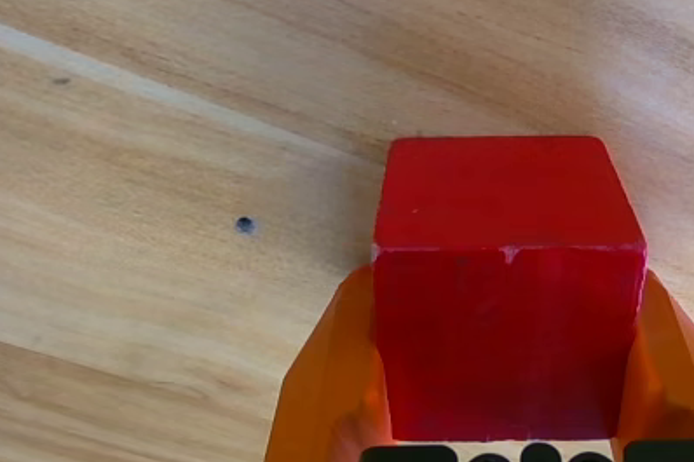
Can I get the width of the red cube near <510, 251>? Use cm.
Roughly 4.0 centimetres
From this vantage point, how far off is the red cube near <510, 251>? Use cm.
Roughly 10.0 centimetres
